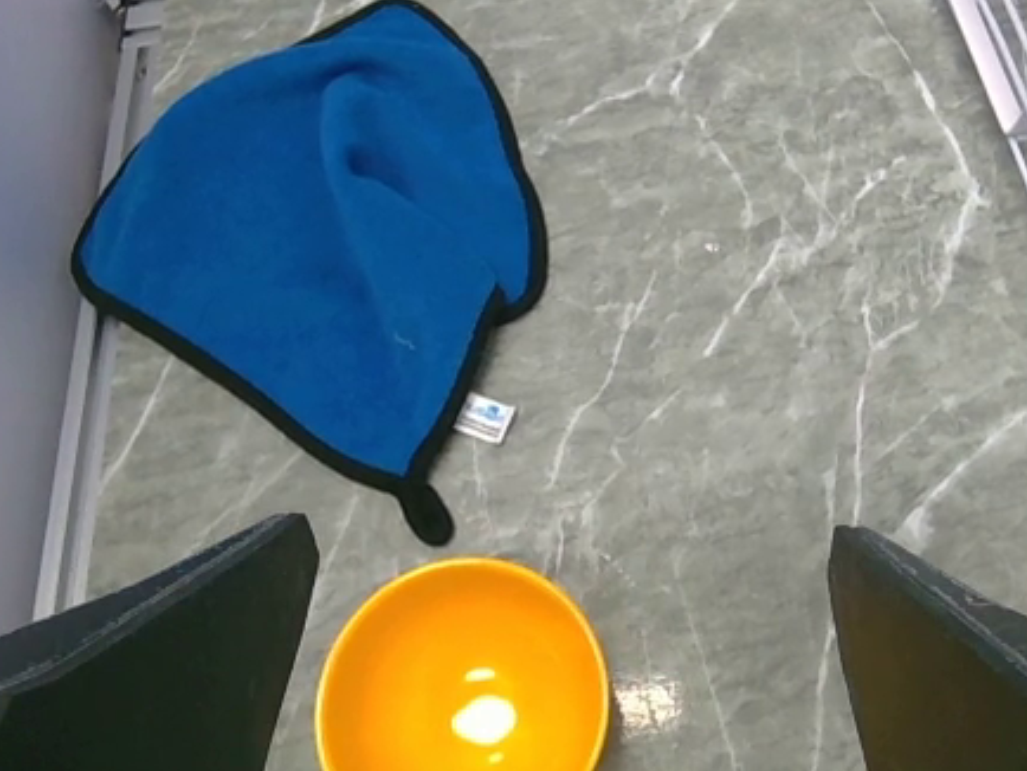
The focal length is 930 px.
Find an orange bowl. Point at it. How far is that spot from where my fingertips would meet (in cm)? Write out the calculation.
Where the fingertips would meet: at (568, 542), depth: about 14.9 cm
Orange bowl: at (462, 684), depth: about 38.9 cm
Ahead = object depth - fingertip depth = 38.9 - 14.9 = 24.0 cm
Right of the fingertips: about -5.4 cm
Down from the fingertips: about 8.9 cm
Distance = sqrt(ahead^2 + right^2 + down^2) = sqrt(24.0^2 + (-5.4)^2 + 8.9^2) = 26.2 cm
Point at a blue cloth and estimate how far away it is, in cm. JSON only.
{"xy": [320, 230], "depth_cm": 50.9}
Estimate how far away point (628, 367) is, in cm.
46.9
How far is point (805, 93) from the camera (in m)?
0.538
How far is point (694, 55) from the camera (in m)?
0.556
